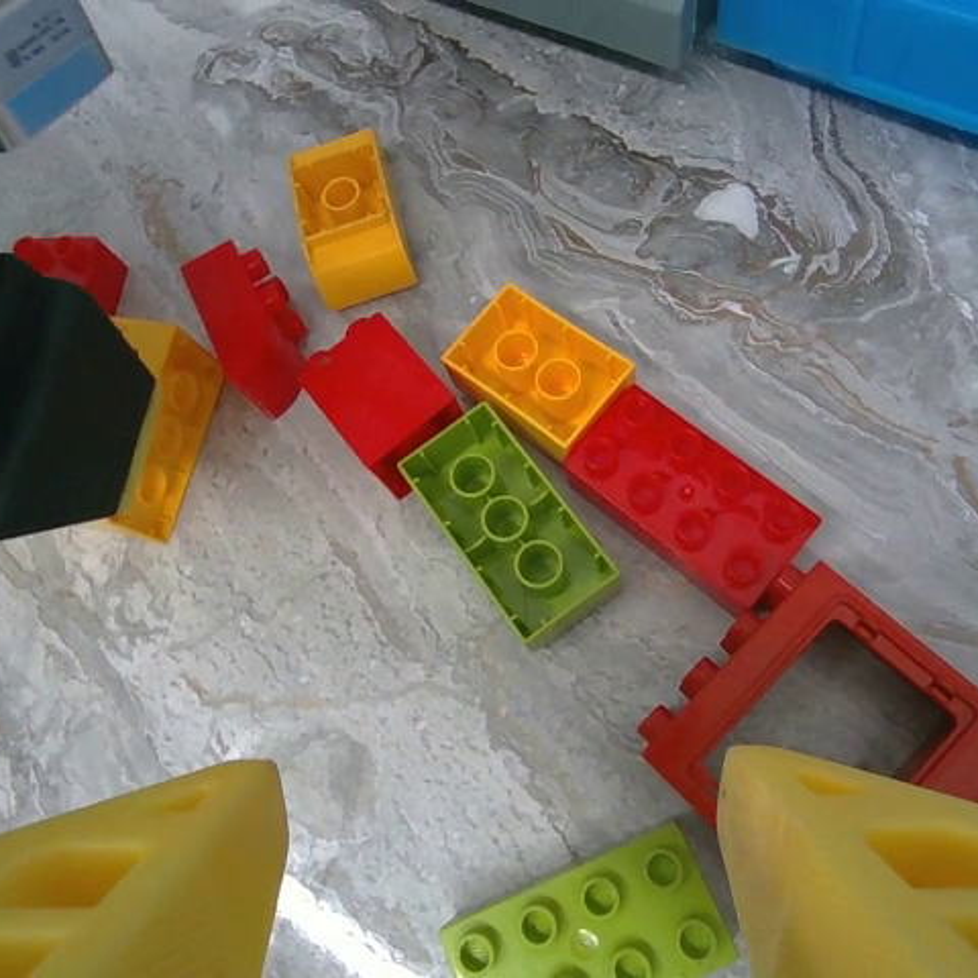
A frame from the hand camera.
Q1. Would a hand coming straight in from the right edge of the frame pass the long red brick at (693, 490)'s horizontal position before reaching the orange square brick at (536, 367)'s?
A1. yes

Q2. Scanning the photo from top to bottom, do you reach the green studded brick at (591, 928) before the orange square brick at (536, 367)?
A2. no

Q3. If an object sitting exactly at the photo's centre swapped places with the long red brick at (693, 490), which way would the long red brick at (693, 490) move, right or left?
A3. left

